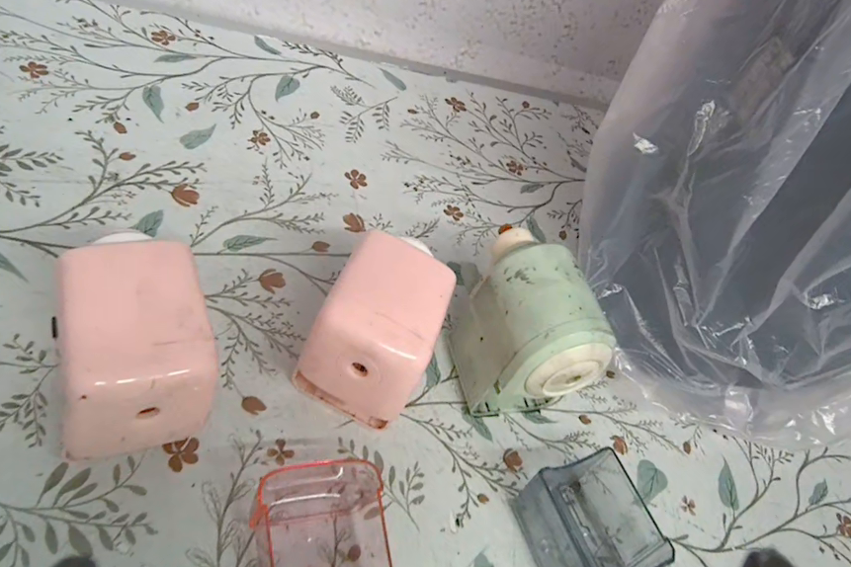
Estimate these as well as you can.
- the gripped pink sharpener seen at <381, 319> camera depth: 289 millimeters
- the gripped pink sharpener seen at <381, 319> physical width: 52 millimeters
